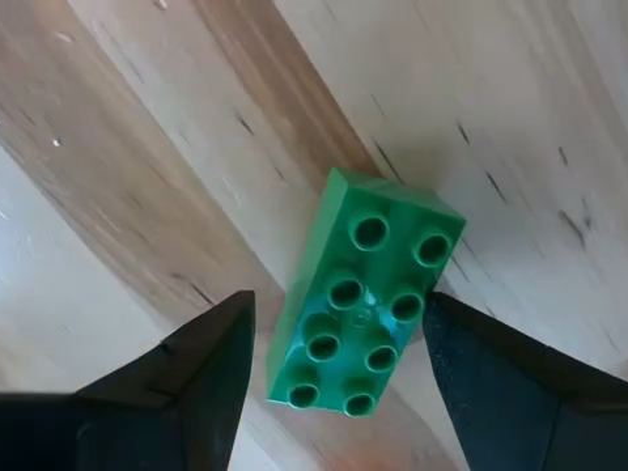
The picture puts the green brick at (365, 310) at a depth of 4.2 inches.
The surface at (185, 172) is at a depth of 4.8 inches.
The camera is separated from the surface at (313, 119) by 4.6 inches.
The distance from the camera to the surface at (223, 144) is 4.7 inches.
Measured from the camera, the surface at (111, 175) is 4.9 inches away.
